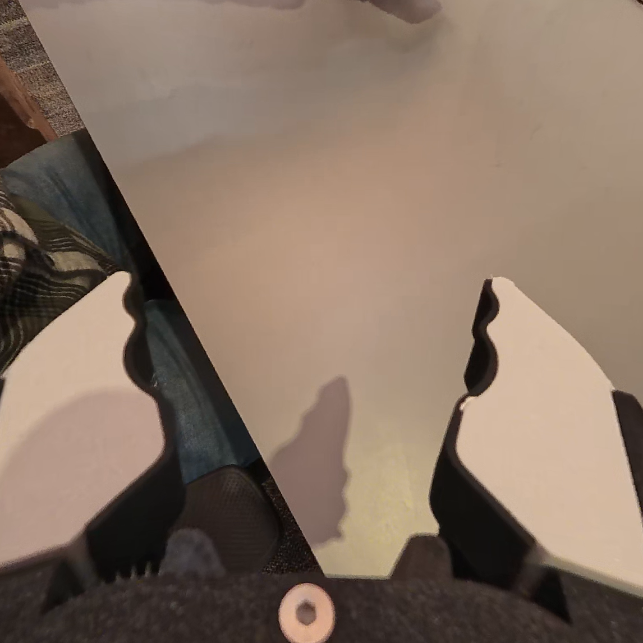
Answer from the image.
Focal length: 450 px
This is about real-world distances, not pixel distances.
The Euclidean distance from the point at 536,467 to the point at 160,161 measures 359mm.
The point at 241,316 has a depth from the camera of 310mm.
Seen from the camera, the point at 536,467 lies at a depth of 72mm.
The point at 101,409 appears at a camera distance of 78mm.
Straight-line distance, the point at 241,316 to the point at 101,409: 233mm.
